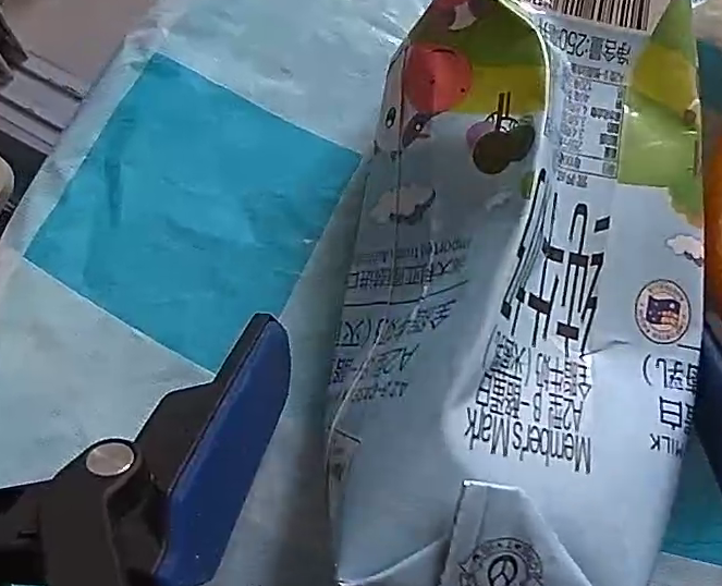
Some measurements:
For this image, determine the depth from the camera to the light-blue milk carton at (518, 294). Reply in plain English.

From the look of it, the light-blue milk carton at (518, 294) is 95mm from the camera.

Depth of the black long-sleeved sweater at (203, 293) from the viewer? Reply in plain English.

This photo doesn't show any black long-sleeved sweater.

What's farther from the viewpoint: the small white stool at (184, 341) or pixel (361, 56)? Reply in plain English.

I can't tell, because I don't see any small white stool.

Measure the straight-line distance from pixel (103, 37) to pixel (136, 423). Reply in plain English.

As the crow flies, pixel (103, 37) to pixel (136, 423) is 625mm.

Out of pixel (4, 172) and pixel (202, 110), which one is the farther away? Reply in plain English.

Checking pixel (4, 172) against pixel (202, 110), the farther from the camera turns out to be pixel (4, 172).

